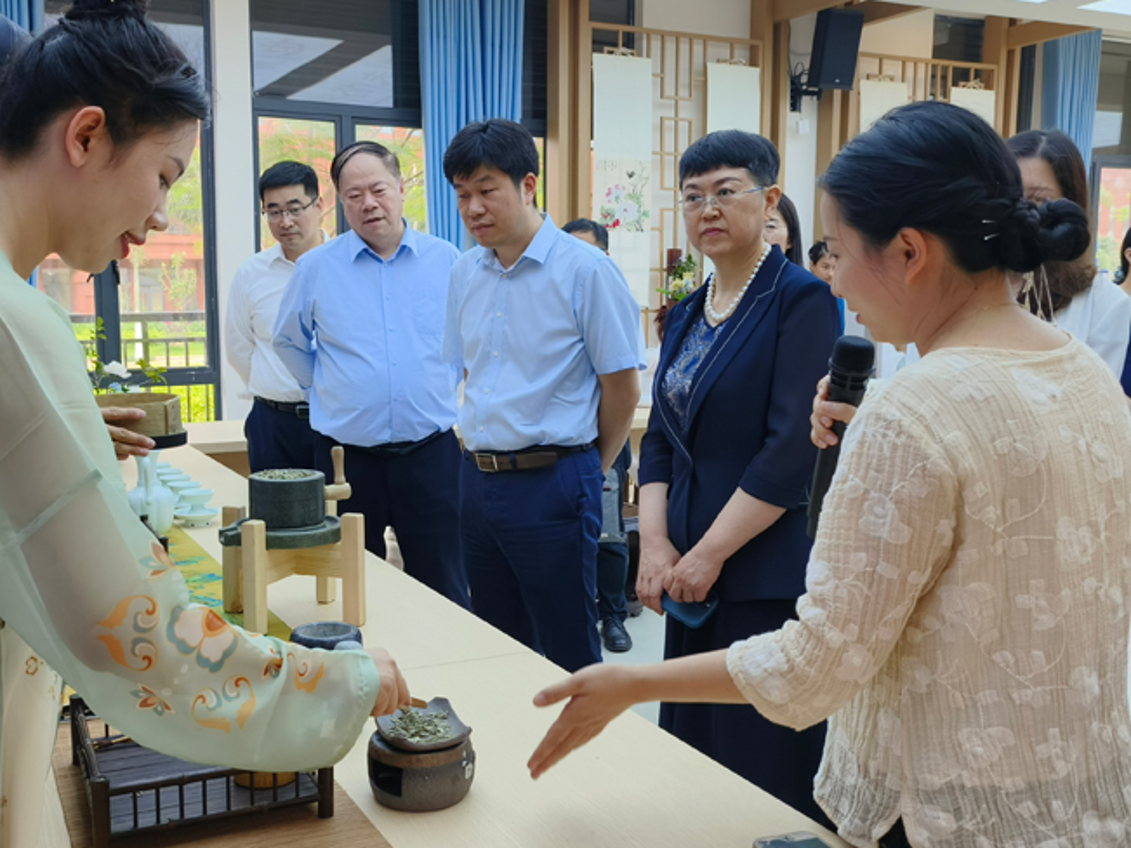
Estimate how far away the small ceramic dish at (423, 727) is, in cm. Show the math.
Opposite edges: (375, 734), (462, 721)
Real span ≈ 10.7 cm
Apparent span = sqrt((462 - 375)^2 + (734 - 721)^2) = 88 px
Focal length ≈ 1050 px
Depth = focal length * real span / apparent span = 1050 * 10.7 / 88 = 127.7 cm
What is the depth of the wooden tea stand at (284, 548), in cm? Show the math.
Opposite edges: (343, 450), (343, 621)
Real span ≈ 31.3 cm
Apparent span = 621 - 450 = 171 px
Depth = focal length * real span / apparent span = 1050 * 31.3 / 171 = 192.2 cm
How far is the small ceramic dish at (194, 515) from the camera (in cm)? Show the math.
Opposite edges: (174, 516), (218, 516)
Real span ≈ 10.9 cm
Apparent span = 218 - 174 = 44 px
Depth = focal length * real span / apparent span = 1050 * 10.9 / 44 = 260.1 cm
